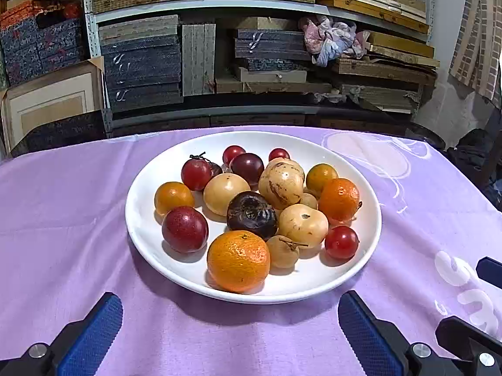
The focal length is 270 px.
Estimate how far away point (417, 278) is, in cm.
21.7
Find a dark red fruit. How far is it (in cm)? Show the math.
Pixel: (342, 240)
Edges: (336, 259), (347, 226)
Apparent size = √((347 − 336)² + (259 − 226)²) = 35 px
Physical size ≈ 2.9 cm
Depth = focal length × physical size ÷ apparent size = 270 × 2.9 ÷ 35 = 22.4 cm
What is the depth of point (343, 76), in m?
1.17
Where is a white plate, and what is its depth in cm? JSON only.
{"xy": [313, 276], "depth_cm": 22.0}
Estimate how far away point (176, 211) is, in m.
0.22
